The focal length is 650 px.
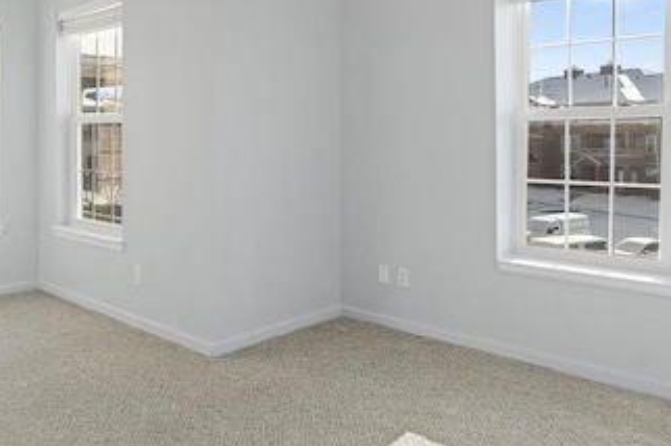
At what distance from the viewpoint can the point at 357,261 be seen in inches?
176

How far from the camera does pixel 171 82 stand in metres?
3.68

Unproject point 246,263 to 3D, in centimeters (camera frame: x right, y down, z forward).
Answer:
(-54, 23, 382)

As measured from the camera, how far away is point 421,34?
4003mm

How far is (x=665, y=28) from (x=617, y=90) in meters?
0.36

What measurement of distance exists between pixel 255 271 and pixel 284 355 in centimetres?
50

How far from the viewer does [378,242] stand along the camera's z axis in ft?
14.3

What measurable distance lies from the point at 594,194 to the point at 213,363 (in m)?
2.25

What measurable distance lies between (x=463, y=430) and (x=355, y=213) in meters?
1.79

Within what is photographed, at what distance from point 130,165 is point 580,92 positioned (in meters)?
2.66

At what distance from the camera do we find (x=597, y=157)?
12.2 feet

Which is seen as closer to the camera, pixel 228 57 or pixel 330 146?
pixel 228 57

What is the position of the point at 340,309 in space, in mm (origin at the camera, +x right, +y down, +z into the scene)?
(5, 573, 4546)

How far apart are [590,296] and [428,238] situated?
3.07 ft

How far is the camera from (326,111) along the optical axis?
4301mm

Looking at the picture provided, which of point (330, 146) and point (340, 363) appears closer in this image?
point (340, 363)

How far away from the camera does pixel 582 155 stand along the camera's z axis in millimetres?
3781

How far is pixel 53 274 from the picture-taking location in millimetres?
4764

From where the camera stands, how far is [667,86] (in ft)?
11.4

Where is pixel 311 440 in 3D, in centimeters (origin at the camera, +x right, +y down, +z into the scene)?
(-12, 88, 277)
